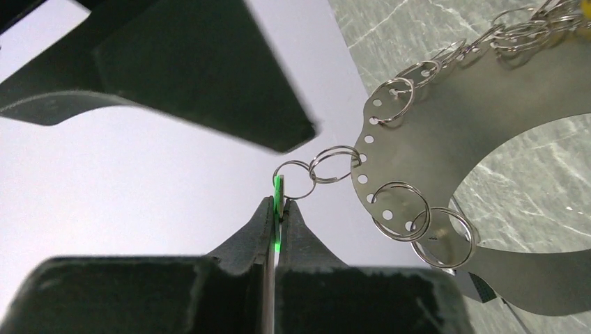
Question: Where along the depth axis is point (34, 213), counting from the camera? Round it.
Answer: 62 cm

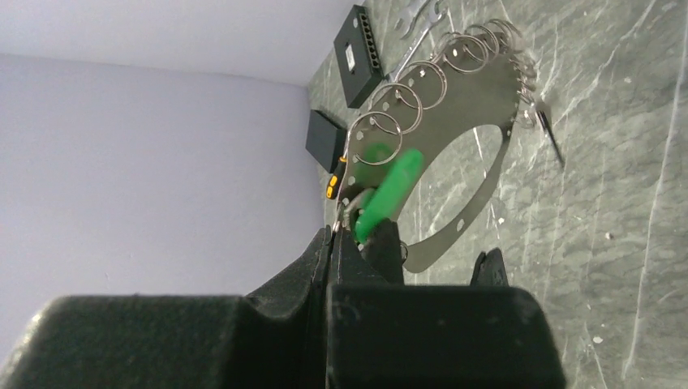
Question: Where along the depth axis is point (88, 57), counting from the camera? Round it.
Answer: 73 cm

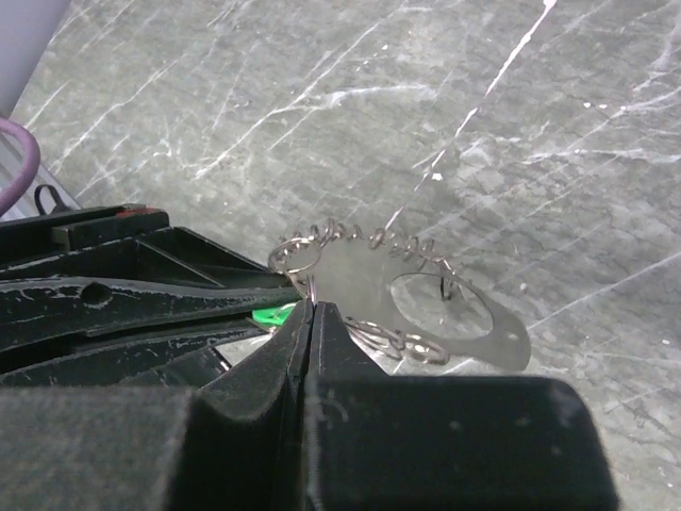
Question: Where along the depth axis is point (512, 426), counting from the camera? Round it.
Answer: 3 cm

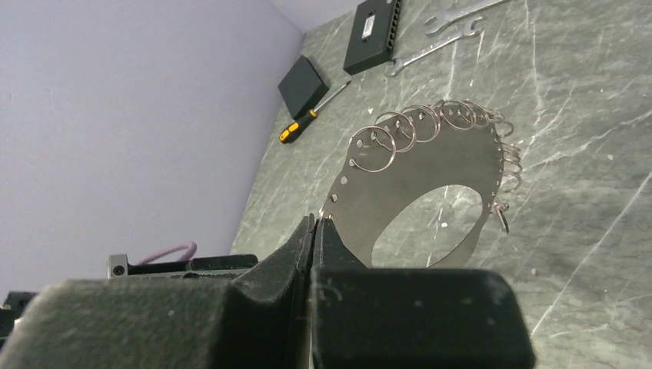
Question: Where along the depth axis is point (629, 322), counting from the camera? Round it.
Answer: 27 cm

